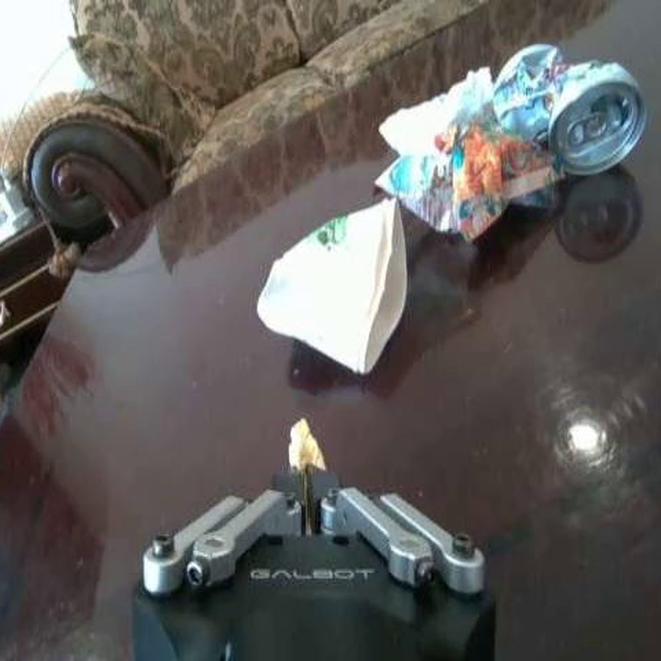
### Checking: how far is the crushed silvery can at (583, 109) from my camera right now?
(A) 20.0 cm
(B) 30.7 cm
(B) 30.7 cm

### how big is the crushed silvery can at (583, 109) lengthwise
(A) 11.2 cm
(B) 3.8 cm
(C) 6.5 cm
(A) 11.2 cm

